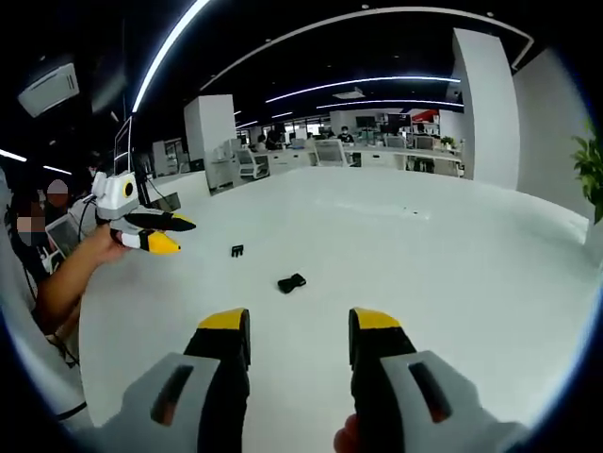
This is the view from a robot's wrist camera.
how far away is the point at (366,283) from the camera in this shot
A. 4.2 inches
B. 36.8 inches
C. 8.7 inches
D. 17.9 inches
C. 8.7 inches
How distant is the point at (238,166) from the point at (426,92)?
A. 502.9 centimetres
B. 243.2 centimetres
A. 502.9 centimetres
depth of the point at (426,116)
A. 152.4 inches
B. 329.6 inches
A. 152.4 inches
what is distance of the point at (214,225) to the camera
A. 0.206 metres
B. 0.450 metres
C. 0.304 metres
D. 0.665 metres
B. 0.450 metres
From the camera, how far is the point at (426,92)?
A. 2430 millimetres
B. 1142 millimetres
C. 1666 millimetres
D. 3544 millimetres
D. 3544 millimetres
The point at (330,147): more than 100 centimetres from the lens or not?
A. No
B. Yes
B. Yes
